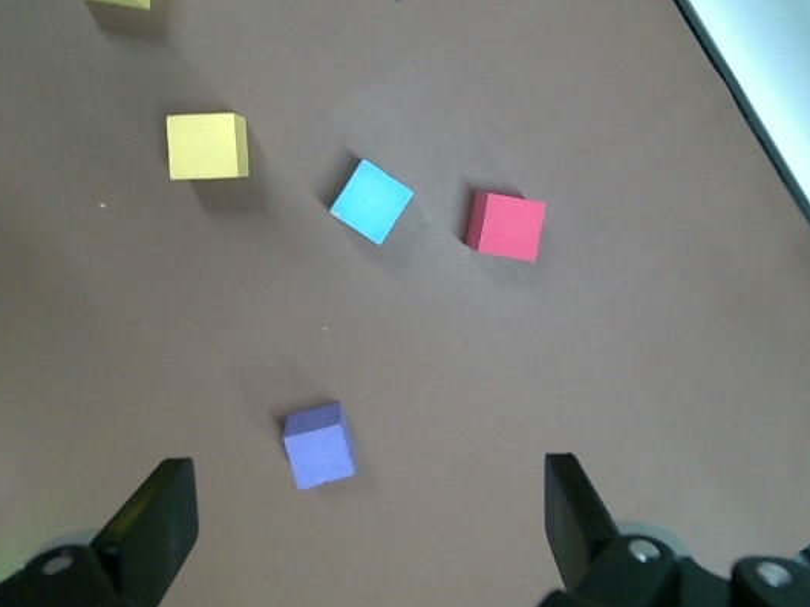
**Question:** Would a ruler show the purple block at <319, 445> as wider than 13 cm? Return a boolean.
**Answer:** False

